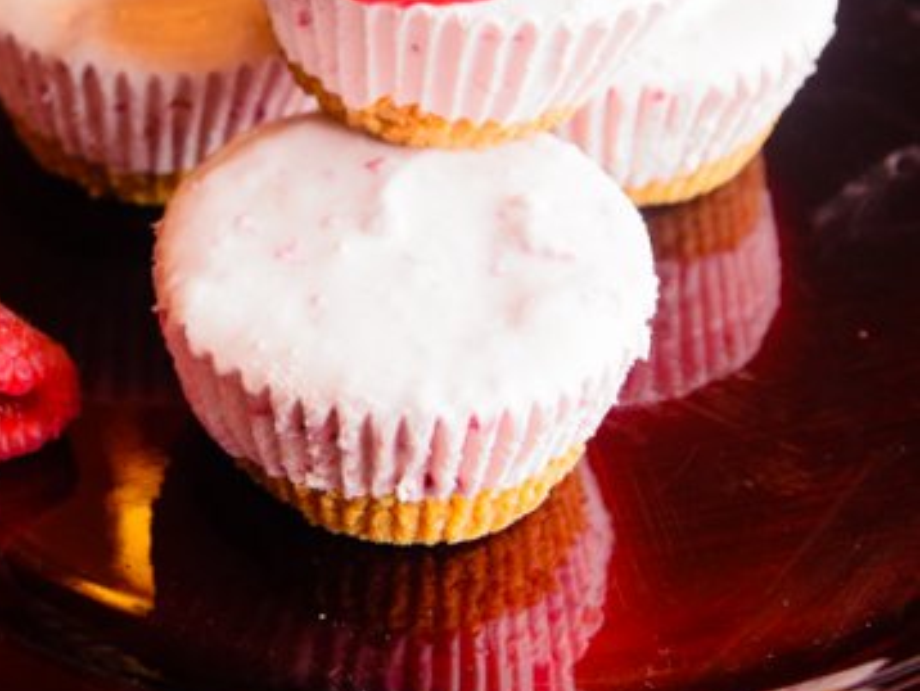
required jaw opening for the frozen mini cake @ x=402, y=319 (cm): 6.8
